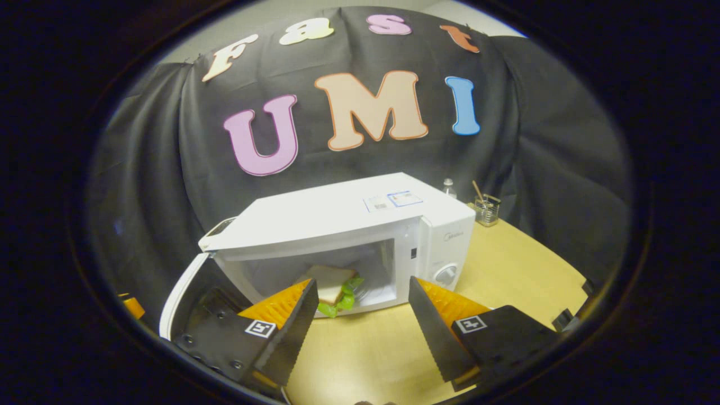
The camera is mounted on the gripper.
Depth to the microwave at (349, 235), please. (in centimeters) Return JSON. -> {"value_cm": 23.0}
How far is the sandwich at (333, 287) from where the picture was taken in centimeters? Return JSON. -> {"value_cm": 30.3}
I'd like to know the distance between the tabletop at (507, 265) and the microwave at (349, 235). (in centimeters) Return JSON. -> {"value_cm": 47.2}
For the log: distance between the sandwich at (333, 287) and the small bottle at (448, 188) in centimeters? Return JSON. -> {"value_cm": 50.9}
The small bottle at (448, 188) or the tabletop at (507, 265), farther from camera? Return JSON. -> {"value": "small bottle"}
